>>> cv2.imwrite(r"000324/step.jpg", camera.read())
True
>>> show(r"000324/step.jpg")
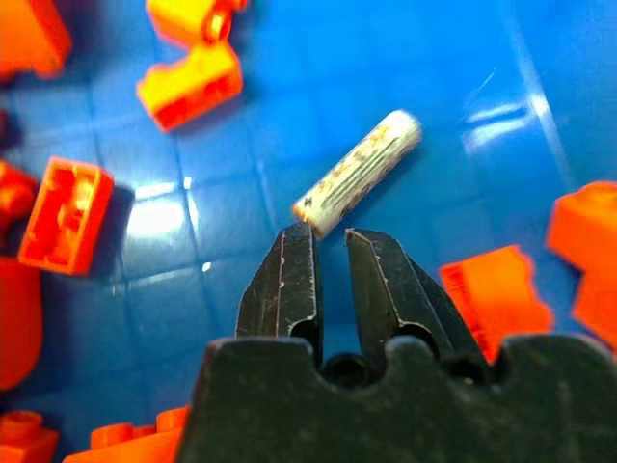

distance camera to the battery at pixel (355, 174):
11.4 cm.
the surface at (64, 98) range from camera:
12.4 cm.
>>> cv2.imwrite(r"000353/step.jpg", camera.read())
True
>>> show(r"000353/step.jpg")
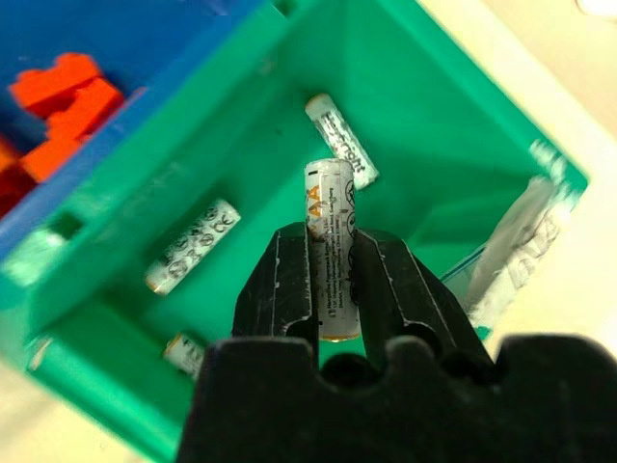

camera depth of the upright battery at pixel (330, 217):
9.9 cm.
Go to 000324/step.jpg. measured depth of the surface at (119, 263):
11.6 cm.
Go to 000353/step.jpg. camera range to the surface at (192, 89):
10.8 cm.
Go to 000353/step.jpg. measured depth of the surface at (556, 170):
12.7 cm.
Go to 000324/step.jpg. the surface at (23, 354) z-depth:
9.8 cm.
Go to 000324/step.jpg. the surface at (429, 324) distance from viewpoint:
6.7 cm.
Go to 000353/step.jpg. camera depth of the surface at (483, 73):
12.5 cm.
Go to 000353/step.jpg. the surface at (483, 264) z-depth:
12.7 cm.
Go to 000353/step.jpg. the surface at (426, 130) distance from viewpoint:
15.2 cm.
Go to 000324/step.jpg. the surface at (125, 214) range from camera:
11.9 cm.
